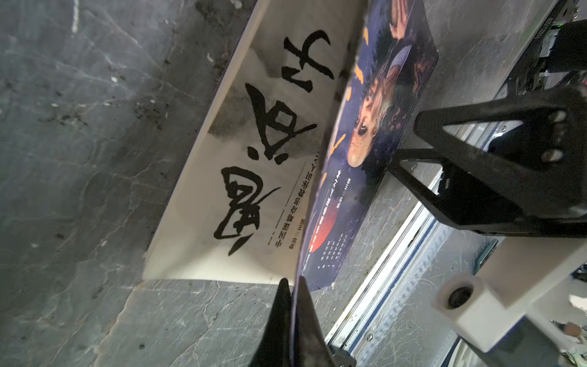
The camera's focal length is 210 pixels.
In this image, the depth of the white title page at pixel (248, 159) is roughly 12.1 cm.
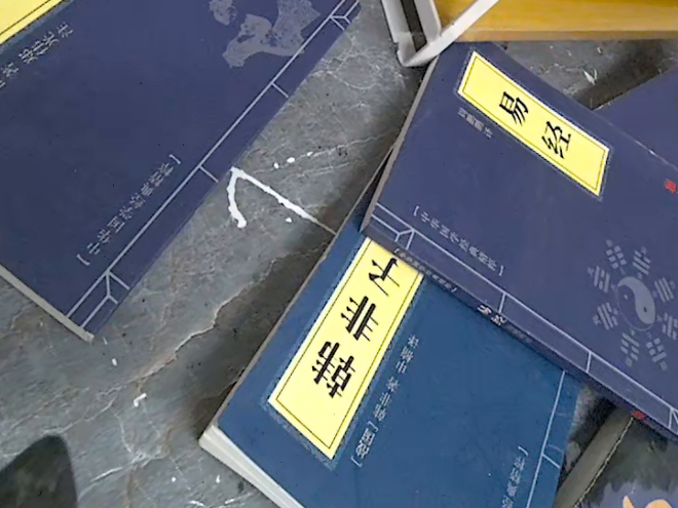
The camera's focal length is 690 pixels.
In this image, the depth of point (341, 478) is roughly 26.0 cm.
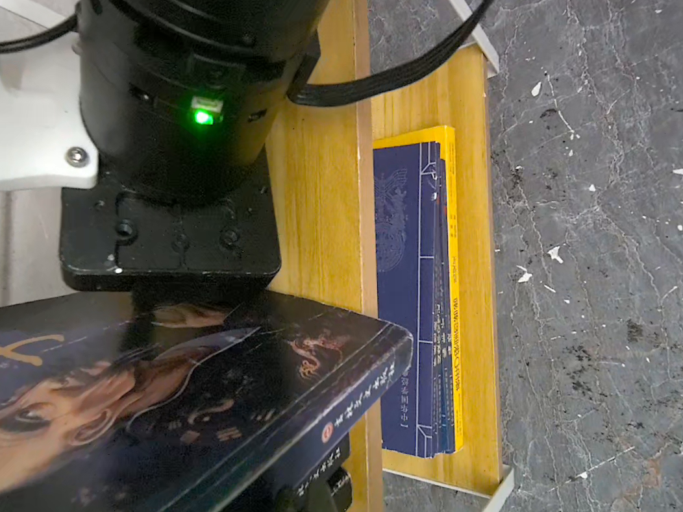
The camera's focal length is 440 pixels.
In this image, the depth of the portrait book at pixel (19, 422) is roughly 9.5 cm.
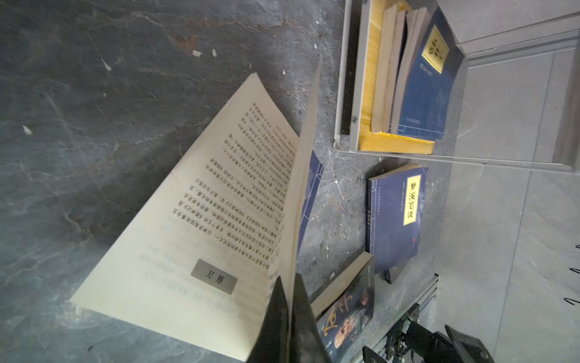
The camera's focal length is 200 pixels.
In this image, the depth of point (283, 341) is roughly 6.3 cm.
